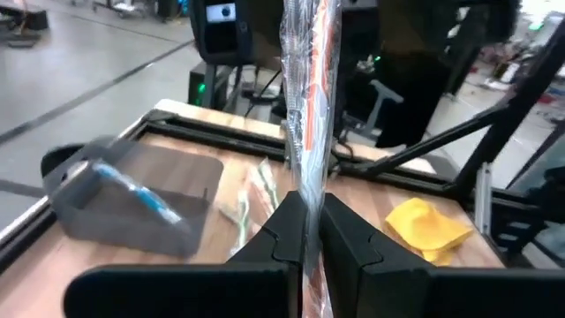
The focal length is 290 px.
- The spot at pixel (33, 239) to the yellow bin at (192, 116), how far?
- This photo doesn't show any yellow bin.
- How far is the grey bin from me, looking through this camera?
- 42.3 centimetres
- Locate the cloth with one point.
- (426, 224)
